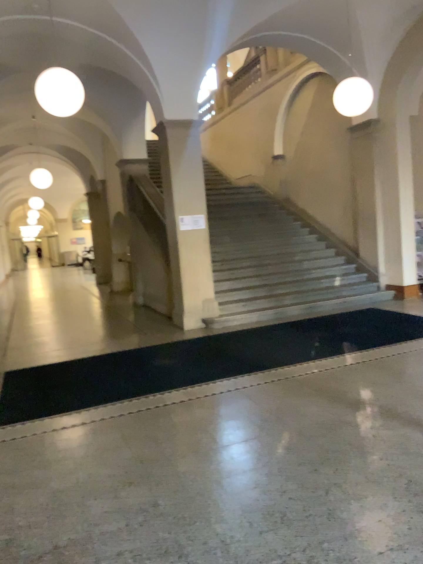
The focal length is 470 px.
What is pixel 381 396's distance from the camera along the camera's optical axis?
4047 millimetres

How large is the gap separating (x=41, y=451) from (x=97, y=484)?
772 mm

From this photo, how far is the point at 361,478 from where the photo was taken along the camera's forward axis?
2820mm

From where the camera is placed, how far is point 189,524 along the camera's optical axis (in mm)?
2539

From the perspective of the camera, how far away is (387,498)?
2609mm

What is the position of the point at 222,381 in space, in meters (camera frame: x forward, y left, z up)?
(4.84, -0.12, -1.08)

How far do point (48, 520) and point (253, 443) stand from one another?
1.44 metres

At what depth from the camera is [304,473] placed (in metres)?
2.92

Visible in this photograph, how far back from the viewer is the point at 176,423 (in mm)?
3873

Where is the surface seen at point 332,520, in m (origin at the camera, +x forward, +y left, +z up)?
(2.46, -0.64, -1.28)

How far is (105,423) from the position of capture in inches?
157

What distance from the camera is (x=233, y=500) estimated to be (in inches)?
107

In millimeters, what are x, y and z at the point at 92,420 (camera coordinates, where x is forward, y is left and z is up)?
(4059, 1017, -1250)

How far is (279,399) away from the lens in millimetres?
4227
